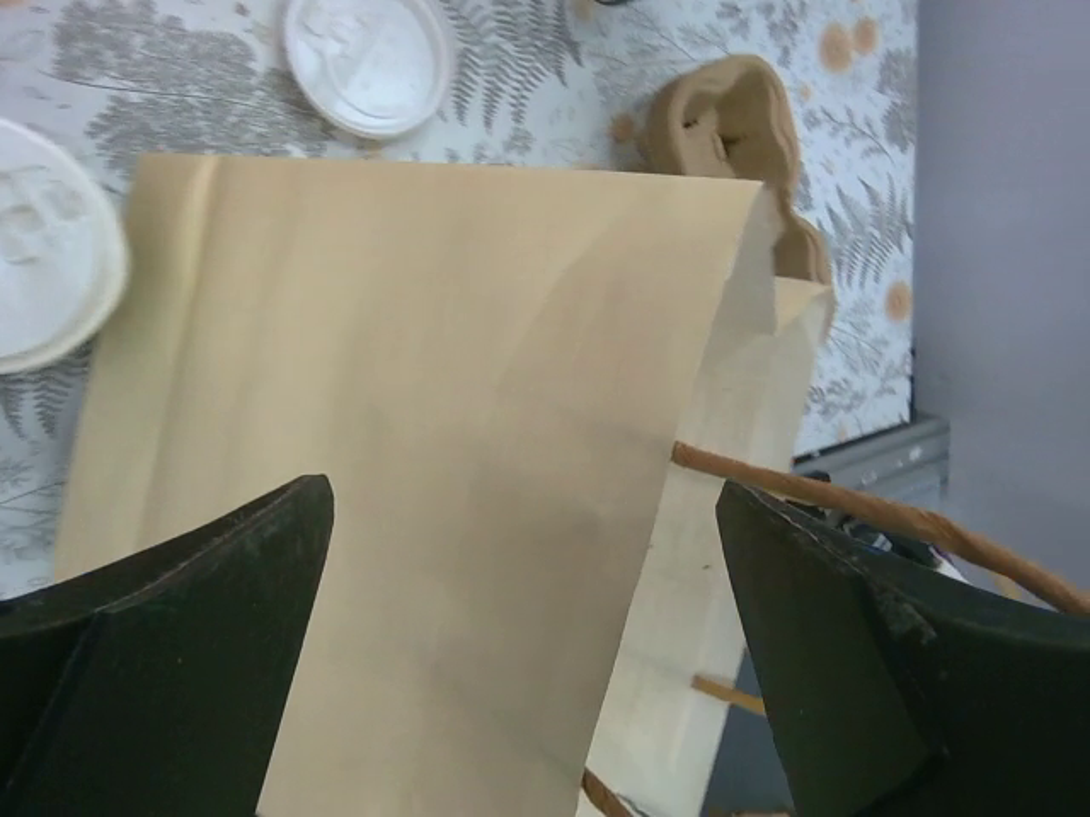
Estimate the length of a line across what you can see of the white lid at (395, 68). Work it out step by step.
True size ≈ 8.8 cm
Edges: (292, 68), (452, 68)
Size in pixels = 452 − 292 = 160 px
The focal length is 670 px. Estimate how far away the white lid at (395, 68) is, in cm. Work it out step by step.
Distance = focal length × true size ÷ size in pixels = 670 × 8.8 ÷ 160 = 36.9 cm
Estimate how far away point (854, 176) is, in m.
0.587
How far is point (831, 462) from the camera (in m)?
0.625
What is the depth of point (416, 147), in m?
0.399
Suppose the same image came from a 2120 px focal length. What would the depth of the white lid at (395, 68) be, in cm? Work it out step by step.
Distance = focal length × true size ÷ size in pixels = 2120 × 8.8 ÷ 160 = 116.6 cm
